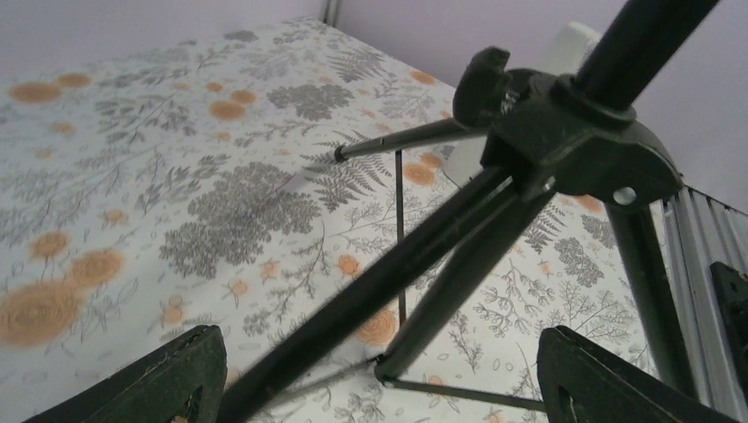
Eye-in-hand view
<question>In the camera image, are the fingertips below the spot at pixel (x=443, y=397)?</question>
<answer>No.</answer>
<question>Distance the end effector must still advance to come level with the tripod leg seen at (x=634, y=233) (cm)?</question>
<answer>4.6 cm from the fingertips.</answer>
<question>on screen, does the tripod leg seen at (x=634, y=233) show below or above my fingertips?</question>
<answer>The tripod leg seen at (x=634, y=233) appears above the fingertips in the image.</answer>
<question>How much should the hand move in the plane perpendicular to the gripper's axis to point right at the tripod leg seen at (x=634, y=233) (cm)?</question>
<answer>Go 8.8 cm to the right and 0.9 cm up.</answer>
